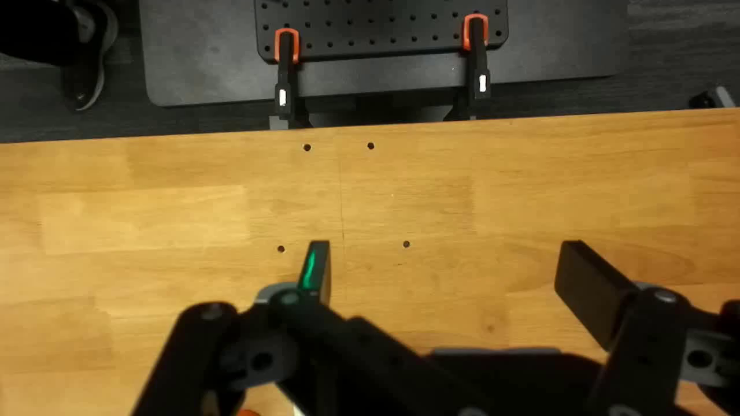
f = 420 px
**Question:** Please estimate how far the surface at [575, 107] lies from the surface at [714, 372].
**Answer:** I'd say 135.8 cm.

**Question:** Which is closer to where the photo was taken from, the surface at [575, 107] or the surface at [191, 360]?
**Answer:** The surface at [191, 360] is nearer.

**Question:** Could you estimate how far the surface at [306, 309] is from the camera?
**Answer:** It's about 11.0 cm away.

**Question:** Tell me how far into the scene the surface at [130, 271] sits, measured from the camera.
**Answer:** That's 54.3 cm.

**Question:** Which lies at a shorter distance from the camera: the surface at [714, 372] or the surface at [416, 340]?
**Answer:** The surface at [714, 372] sits closer.

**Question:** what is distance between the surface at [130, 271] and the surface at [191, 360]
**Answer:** I'd say 53.0 cm.

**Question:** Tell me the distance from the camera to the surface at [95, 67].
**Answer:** Depth: 127.3 cm.

